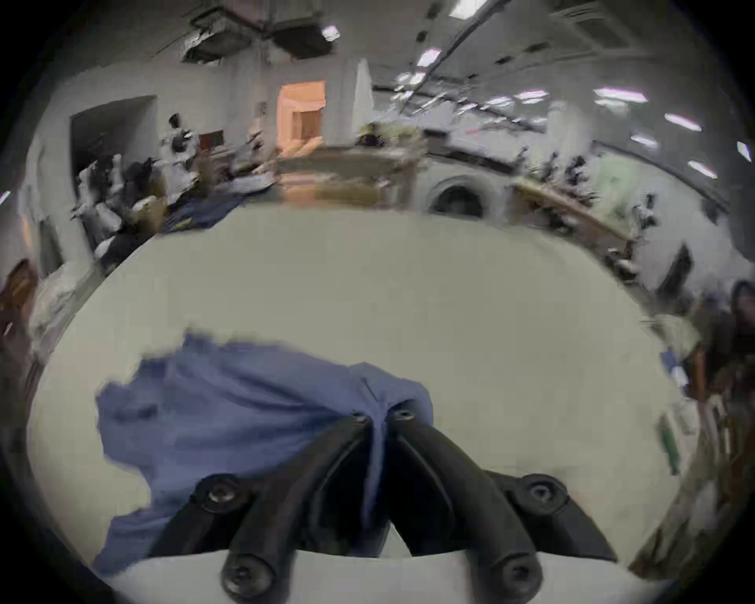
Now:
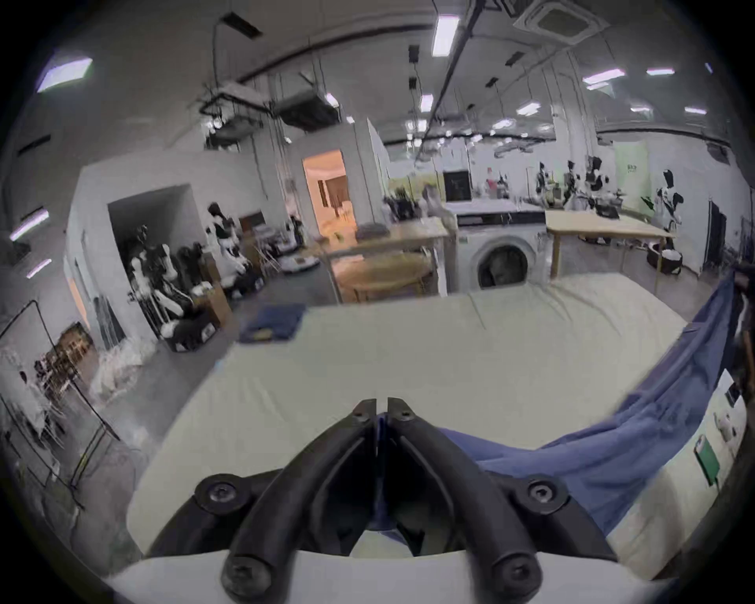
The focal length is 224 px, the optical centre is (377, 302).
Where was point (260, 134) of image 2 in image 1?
[245, 53]
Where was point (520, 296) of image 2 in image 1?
[476, 228]
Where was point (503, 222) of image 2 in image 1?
[473, 162]
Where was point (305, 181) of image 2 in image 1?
[277, 108]
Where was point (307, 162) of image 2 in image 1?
[286, 89]
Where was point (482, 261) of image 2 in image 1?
[441, 197]
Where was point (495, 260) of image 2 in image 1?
[452, 204]
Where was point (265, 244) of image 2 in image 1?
[219, 165]
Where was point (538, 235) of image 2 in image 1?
[504, 187]
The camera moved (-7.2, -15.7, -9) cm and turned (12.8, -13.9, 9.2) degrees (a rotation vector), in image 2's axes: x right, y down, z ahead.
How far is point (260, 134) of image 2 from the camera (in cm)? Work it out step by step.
In image 1: (245, 53)
Lens distortion: too large to triangulate
Depth by eye ≈ 410.9 cm
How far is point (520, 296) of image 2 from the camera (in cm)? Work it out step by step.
In image 1: (476, 228)
Lens distortion: too large to triangulate
Depth by eye ≈ 78.0 cm
